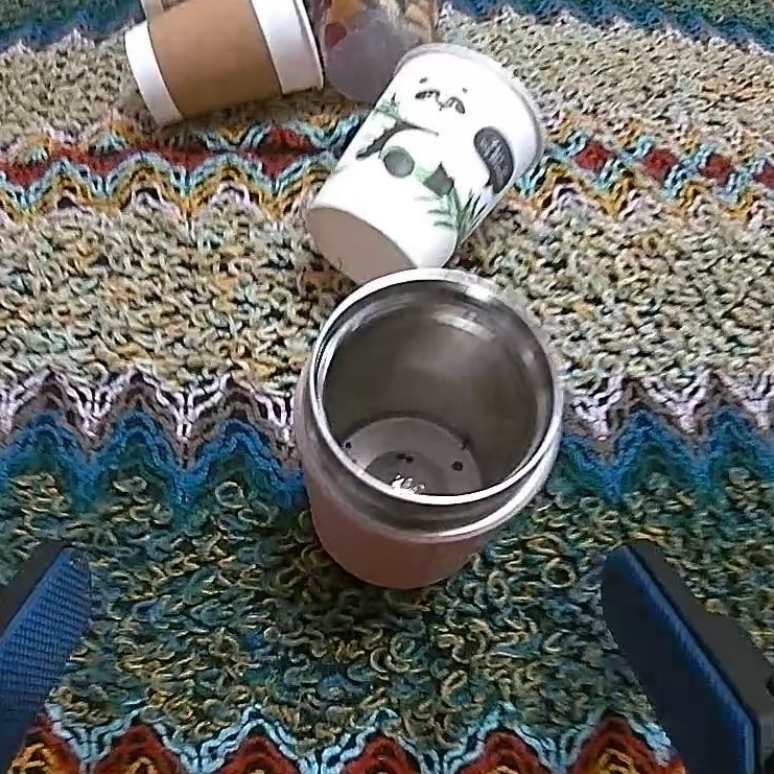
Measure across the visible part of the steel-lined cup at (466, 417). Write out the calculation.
Physical size ≈ 6.1 cm
Opposite edges: (299, 454), (562, 396)
Apparent size = √((562 - 299)² + (454 - 396)²) = 269 px
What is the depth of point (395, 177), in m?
0.214
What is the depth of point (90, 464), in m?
0.231
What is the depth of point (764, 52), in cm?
35.5
